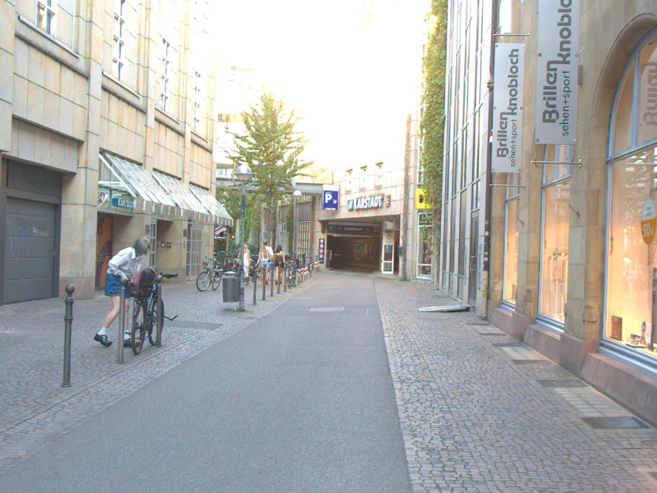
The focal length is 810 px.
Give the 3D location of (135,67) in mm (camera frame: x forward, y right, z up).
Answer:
(25246, -6044, 5333)

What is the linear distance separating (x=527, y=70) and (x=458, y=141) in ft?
38.1

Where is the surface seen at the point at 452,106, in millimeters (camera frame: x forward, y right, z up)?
(27849, 4213, 4529)

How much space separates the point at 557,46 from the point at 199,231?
2671 centimetres

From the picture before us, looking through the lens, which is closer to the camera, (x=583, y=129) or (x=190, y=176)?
(x=583, y=129)

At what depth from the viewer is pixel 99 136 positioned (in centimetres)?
2130

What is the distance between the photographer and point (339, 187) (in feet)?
168

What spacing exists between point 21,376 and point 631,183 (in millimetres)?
7459

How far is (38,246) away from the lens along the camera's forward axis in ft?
64.0

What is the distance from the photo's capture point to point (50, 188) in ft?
64.8

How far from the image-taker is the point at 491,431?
22.6ft

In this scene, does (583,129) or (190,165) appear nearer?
(583,129)

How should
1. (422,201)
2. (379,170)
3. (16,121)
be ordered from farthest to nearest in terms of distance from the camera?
(379,170) > (422,201) > (16,121)

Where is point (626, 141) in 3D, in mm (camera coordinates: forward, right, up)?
(9860, 3545, 1195)

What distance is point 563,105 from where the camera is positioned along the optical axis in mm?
10383

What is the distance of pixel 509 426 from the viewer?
23.5 ft

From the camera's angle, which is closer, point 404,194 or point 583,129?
point 583,129

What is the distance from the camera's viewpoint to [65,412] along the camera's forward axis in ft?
24.5

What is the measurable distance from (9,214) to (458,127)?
1438 centimetres

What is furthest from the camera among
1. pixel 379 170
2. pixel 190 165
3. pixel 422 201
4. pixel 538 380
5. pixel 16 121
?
pixel 379 170

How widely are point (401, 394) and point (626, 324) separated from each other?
312 centimetres

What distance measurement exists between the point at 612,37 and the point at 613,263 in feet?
8.21

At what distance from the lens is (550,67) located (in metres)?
10.4
